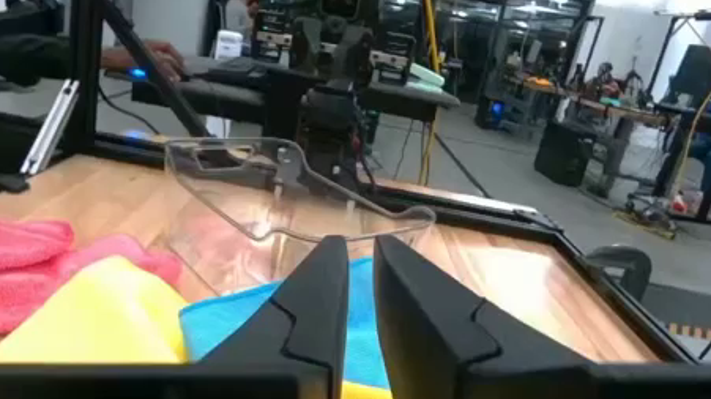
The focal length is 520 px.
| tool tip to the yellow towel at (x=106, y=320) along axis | 7.3 in. |
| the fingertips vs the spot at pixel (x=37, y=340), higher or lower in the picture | Higher. |
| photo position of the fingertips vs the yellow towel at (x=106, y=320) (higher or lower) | Higher. |
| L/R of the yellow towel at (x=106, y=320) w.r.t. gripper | Left. |
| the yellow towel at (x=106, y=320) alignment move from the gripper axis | Left by 5.9 in and down by 6.2 in. |
